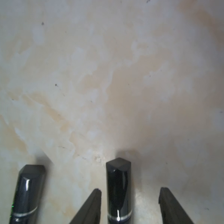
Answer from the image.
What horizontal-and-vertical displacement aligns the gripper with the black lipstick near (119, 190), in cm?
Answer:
Left 0.9 centimetres / up 0.2 centimetres
